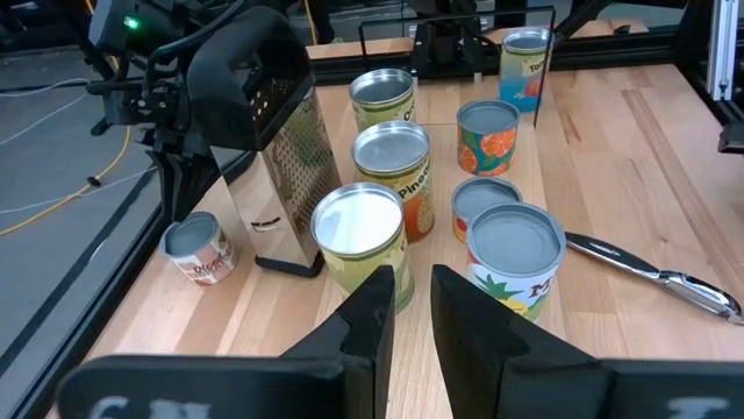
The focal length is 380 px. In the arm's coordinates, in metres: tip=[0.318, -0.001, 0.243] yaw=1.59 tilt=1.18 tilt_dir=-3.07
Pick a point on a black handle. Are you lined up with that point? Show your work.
Black handle: pixel (257, 40)
Spot straight below the gripper: below the picture
Error right in the picture ≈ -0.101 m
Error up in the picture ≈ 0.236 m
Picture right, in the arm's axes = (cos(yaw), sin(yaw)) = (cos(1.59), sin(1.59)) = (-0.019, 1.000)
Picture up, in the arm's axes = (-sin(yaw), cos(yaw)) = (-1.000, -0.019)
Move = error right × picture right + error up × picture up = -0.101 × (-0.019, 1.000) + 0.236 × (-1.000, -0.019) = (-0.234, -0.105) m
Goal = tip + move = (0.318, -0.001) + (-0.234, -0.105) = (0.084, -0.106) m
Distance to move = √((-0.234)² + (-0.105)²) = 0.256 m
Lined up (within 0.02 m)? 0.256 ≥ 0.02, so no
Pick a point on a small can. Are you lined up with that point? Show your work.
Small can: pixel (486, 116)
Spot straight below the gripper: below the picture
Error right in the picture ≈ 0.093 m
Error up in the picture ≈ 0.293 m
Picture right, in the arm's axes = (cos(yaw), sin(yaw)) = (cos(1.59), sin(1.59)) = (-0.019, 1.000)
Picture up, in the arm's axes = (-sin(yaw), cos(yaw)) = (-1.000, -0.019)
Move = error right × picture right + error up × picture up = 0.093 × (-0.019, 1.000) + 0.293 × (-1.000, -0.019) = (-0.295, 0.087) m
Goal = tip + move = (0.318, -0.001) + (-0.295, 0.087) = (0.023, 0.086) m
Distance to move = √((-0.295)² + 0.087²) = 0.308 m
Lined up (within 0.02 m)? 0.308 ≥ 0.02, so no
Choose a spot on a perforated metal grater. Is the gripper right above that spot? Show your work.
Perforated metal grater: pixel (241, 105)
Spot straight below the gripper: below the picture
Error right in the picture ≈ -0.110 m
Error up in the picture ≈ 0.184 m
Picture right, in the arm's axes = (cos(yaw), sin(yaw)) = (cos(1.59), sin(1.59)) = (-0.019, 1.000)
Picture up, in the arm's axes = (-sin(yaw), cos(yaw)) = (-1.000, -0.019)
Move = error right × picture right + error up × picture up = -0.110 × (-0.019, 1.000) + 0.184 × (-1.000, -0.019) = (-0.182, -0.113) m
Goal = tip + move = (0.318, -0.001) + (-0.182, -0.113) = (0.136, -0.114) m
Distance to move = √((-0.182)² + (-0.113)²) = 0.214 m
Lined up (within 0.02 m)? 0.214 ≥ 0.02, so no
